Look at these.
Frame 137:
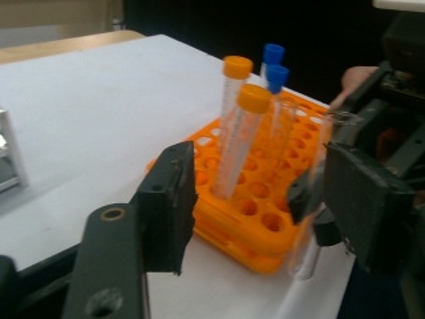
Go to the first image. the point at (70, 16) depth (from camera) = 164.0 cm
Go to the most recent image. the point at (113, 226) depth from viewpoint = 6.8 cm
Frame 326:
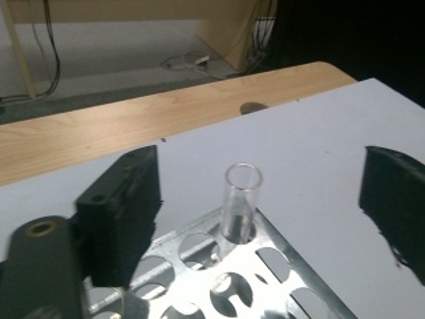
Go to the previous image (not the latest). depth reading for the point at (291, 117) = 21.5 cm
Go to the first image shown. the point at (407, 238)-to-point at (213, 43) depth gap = 126.3 cm
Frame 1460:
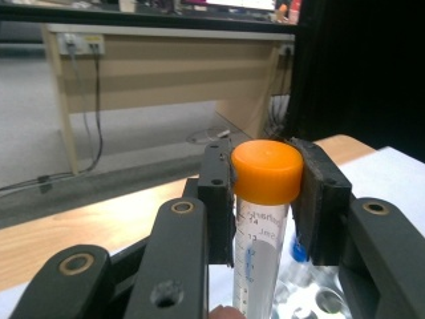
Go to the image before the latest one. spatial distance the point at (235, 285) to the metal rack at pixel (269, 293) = 1.5 cm
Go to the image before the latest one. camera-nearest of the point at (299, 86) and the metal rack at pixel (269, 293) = the metal rack at pixel (269, 293)
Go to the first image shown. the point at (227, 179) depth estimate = 20.6 cm
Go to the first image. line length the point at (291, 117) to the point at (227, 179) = 6.7 cm
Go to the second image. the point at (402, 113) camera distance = 40.4 cm
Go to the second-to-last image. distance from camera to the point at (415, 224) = 7.3 cm
